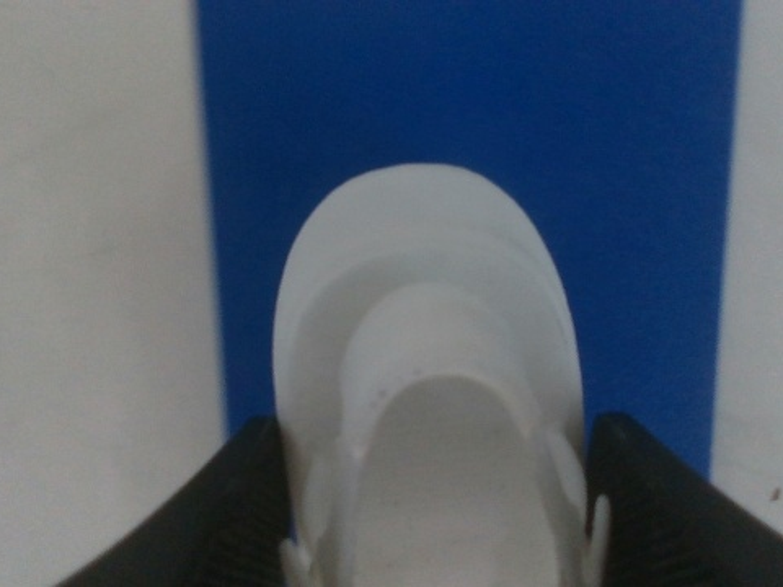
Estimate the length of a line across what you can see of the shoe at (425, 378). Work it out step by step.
Actual size ≈ 6.4 cm
Endpoints: (274, 386), (580, 371)
Size in pixels = sqrt((580 - 274)^2 + (386 - 371)^2) = 306 px
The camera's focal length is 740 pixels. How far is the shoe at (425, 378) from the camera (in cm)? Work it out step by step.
Depth = focal length * actual size / size in pixels = 740 * 6.4 / 306 = 15.5 cm
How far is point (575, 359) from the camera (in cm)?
15.3
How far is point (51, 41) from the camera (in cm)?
14.2
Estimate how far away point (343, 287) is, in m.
0.15
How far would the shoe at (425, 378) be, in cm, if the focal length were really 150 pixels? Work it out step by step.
Depth = focal length * actual size / size in pixels = 150 * 6.4 / 306 = 3.1 cm
